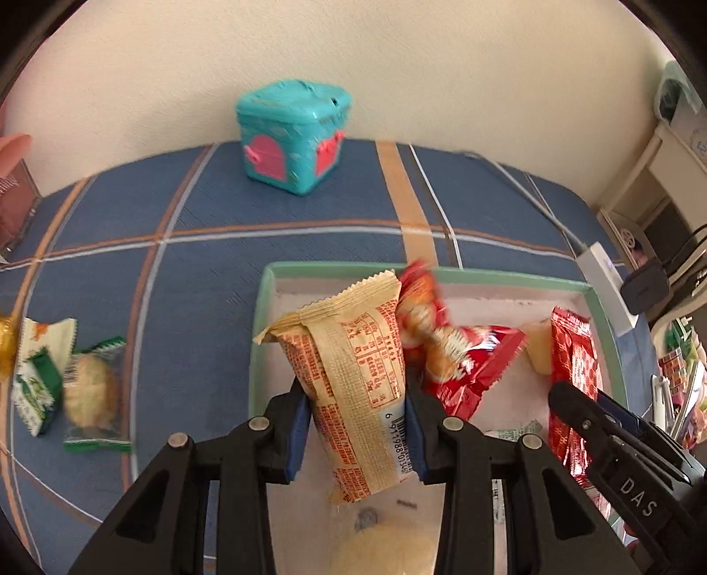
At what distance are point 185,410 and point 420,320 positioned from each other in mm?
142

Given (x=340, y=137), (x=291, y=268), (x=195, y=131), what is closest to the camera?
(x=291, y=268)

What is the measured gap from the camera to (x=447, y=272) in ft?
0.556

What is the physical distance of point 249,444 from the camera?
67 millimetres

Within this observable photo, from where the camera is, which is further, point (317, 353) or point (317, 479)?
point (317, 479)

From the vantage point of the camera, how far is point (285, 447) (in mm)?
70

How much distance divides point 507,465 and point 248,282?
0.173 m

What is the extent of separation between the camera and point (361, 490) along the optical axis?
0.303ft

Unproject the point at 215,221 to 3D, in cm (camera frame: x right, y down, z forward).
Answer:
(-11.2, -6.7, 19.6)

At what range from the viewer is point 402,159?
271 millimetres

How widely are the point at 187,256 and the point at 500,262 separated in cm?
25.7

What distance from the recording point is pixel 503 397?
15.5 cm

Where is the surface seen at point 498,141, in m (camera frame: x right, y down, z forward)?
(0.203, -0.225, 0.288)

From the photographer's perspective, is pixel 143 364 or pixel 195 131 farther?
pixel 195 131

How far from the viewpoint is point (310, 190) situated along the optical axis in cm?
22.5

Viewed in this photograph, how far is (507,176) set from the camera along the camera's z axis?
285 millimetres

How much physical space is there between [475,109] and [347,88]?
16.0 cm
